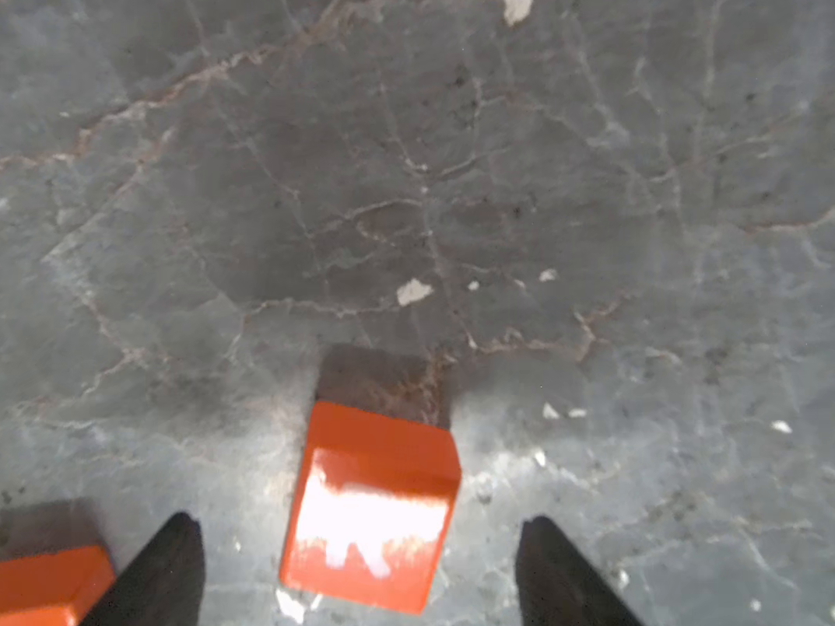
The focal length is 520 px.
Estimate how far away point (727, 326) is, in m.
0.10
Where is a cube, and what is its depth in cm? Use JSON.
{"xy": [28, 600], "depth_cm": 10.6}
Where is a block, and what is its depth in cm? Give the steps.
Location: (381, 470)
Opposite edges: (296, 491), (448, 525)
Apparent span = √((448 − 296)² + (525 − 491)²) = 156 px
Physical span ≈ 2.8 cm
Distance from the camera = focal length × physical span / apparent span = 520 × 2.8 / 156 = 9.3 cm
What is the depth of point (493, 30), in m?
0.09
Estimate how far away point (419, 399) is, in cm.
10.7
